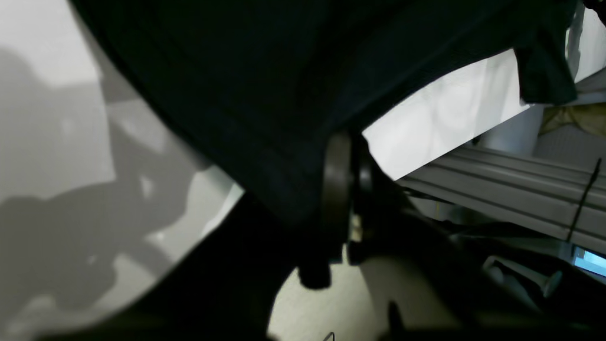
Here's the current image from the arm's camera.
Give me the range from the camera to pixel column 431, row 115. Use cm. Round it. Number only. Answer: 31
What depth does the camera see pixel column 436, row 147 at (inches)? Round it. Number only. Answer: 13
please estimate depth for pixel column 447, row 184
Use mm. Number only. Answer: 414
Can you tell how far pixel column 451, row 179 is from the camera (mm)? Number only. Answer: 410
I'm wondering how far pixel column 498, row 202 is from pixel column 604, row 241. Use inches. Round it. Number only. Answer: 4
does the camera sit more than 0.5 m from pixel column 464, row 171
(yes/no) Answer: No.
